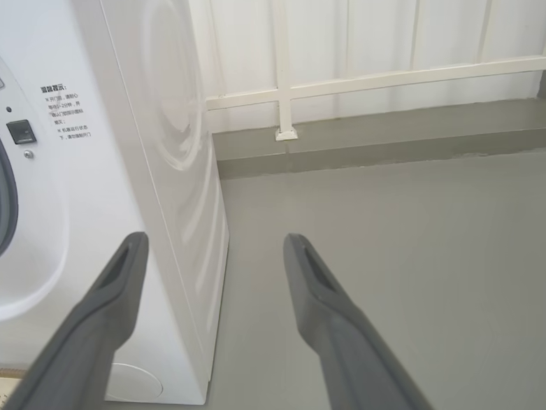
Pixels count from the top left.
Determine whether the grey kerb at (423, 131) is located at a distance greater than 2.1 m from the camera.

no

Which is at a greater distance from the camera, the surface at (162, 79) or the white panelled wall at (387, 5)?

the white panelled wall at (387, 5)

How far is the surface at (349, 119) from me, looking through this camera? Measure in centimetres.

about 112.7 cm

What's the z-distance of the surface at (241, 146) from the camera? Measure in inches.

about 40.3 in

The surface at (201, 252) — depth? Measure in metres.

about 0.478 m

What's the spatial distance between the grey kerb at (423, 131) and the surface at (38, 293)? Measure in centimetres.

about 99.2 cm

